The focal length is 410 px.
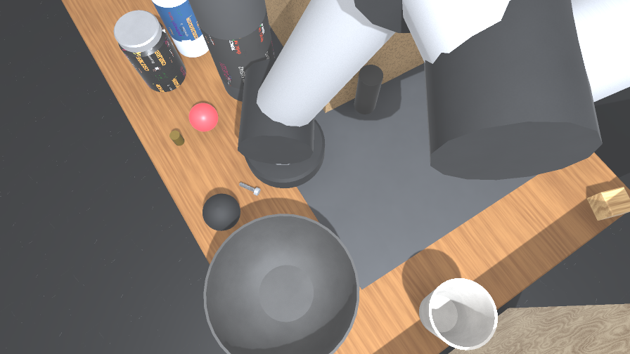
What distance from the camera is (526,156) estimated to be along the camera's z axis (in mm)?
239

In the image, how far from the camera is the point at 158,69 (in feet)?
1.948

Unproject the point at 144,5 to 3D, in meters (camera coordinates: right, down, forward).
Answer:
(-0.295, -0.298, 0.709)

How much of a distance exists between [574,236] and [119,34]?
26.87 inches

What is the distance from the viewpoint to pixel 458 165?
25.5cm

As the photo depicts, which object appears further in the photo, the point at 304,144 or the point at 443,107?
the point at 304,144

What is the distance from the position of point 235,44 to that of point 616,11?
393mm

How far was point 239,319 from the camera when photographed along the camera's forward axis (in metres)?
0.522

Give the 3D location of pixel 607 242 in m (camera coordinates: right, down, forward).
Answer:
(0.918, 0.206, 1.284)

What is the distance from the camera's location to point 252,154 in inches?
19.64

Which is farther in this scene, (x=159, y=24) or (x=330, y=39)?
(x=159, y=24)

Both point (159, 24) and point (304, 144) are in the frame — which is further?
point (159, 24)

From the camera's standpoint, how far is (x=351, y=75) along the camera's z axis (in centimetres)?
36.8

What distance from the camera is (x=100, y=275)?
126.7cm

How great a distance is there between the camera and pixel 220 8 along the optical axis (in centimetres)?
44.7

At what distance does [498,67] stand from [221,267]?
0.407 meters

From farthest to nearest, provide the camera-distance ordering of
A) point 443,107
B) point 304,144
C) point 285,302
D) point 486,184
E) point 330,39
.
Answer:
point 486,184
point 285,302
point 304,144
point 330,39
point 443,107

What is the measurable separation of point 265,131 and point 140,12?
277 mm

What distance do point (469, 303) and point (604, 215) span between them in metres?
0.240

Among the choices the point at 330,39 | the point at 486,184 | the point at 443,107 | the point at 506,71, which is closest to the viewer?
the point at 506,71

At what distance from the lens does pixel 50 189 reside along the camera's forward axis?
1358 millimetres

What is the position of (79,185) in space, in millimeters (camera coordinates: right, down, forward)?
(-785, 27, 1363)

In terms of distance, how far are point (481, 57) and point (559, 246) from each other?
1.514 ft
